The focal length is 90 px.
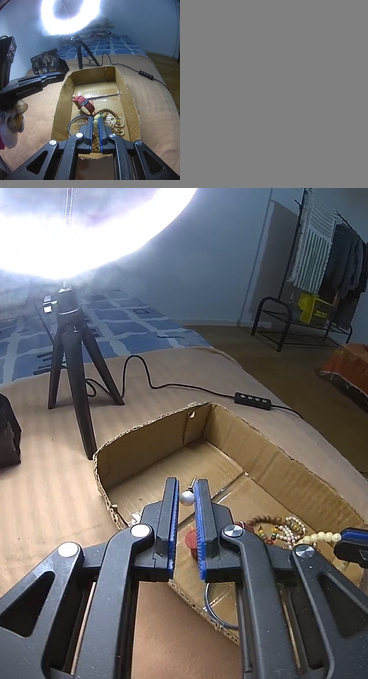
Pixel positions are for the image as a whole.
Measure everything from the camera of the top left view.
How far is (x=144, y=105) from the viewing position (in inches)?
8.53

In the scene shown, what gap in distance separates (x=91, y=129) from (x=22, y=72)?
0.83 m

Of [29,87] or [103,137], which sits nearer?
[103,137]

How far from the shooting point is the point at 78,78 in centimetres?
31.8

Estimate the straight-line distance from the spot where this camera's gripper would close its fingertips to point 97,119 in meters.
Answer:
0.01

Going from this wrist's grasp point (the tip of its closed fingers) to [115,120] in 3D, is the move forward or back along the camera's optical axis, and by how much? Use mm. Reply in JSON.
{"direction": "forward", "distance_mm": 69}

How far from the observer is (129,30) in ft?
3.70

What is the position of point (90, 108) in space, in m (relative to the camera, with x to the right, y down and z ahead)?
(0.002, 0.044, 0.201)

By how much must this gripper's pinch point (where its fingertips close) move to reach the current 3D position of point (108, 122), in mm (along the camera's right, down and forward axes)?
(40, 37, 75)

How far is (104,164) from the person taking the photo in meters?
0.13

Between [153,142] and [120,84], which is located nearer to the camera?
[153,142]

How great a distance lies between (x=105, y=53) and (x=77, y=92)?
42.0 cm

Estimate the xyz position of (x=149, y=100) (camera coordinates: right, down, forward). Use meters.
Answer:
(0.192, 0.031, 0.224)

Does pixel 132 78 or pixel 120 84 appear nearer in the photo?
pixel 120 84

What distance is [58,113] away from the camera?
194 millimetres

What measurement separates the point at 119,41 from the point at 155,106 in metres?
0.90

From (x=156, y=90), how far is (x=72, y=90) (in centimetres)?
31.4

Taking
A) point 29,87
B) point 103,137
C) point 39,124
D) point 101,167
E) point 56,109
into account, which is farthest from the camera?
point 39,124

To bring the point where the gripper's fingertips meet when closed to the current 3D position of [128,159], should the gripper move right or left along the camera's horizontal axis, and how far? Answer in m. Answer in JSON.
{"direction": "right", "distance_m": 0.019}

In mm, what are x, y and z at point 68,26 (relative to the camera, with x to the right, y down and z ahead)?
(-88, -263, 268)

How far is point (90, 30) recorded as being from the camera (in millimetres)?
885

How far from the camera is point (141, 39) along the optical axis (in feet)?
3.87

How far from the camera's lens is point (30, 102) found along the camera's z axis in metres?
0.34

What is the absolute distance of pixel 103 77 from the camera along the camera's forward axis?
1.031 ft

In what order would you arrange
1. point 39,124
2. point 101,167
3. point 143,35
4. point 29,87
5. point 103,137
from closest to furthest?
point 103,137 → point 29,87 → point 101,167 → point 39,124 → point 143,35

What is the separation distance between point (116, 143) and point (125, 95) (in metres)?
0.17

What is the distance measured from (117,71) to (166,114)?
21.2 cm
